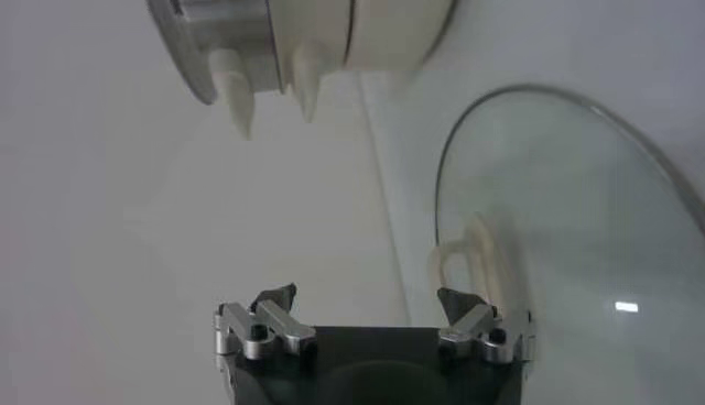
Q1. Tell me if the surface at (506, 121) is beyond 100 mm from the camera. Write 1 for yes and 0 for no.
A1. 1

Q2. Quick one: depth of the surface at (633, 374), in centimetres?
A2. Around 20.4 cm.

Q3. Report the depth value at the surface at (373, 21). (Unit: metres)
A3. Approximately 0.282 m.

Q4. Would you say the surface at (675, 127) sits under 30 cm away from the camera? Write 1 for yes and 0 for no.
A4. 1

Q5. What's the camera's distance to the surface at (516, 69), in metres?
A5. That's 0.244 m.

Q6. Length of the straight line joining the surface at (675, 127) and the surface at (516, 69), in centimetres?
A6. They're about 10.8 cm apart.

